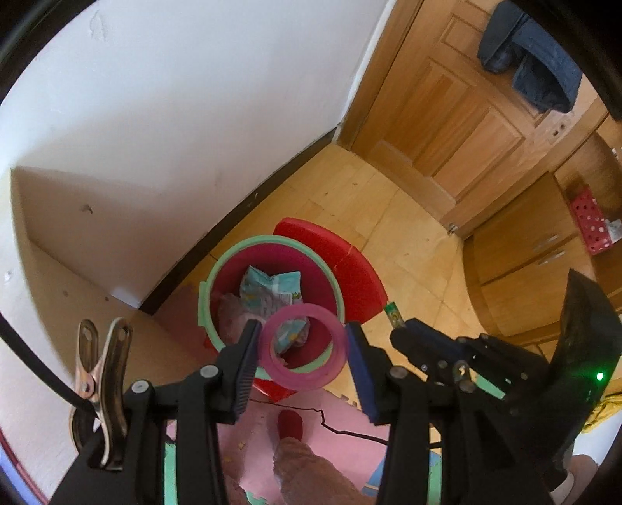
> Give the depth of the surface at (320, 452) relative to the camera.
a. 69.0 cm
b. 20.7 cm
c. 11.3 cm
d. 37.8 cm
a
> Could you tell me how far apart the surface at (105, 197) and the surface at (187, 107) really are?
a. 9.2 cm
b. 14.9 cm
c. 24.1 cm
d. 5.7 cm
c
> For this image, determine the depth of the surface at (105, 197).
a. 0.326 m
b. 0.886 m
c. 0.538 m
a
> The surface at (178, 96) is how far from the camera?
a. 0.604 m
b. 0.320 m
b
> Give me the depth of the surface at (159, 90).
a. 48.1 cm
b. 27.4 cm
b
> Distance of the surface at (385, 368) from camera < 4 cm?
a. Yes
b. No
b
